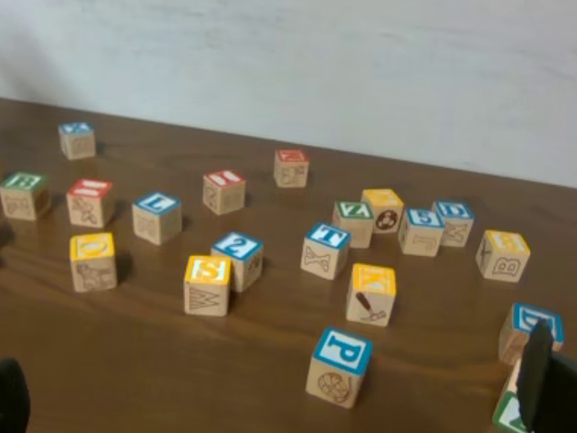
- Straight-line distance, gripper fingertips to the green-faced cube at (24, 194)?
a. 27 inches
b. 15 inches
- b
- quick check: the yellow-topped cube at (91, 247) left or right of the tool tip
a. left
b. right
- a
- How far should I advance the hand so its fingertips are level with the yellow-topped cube at (91, 247)?
a. 5 inches
b. 10 inches
- b
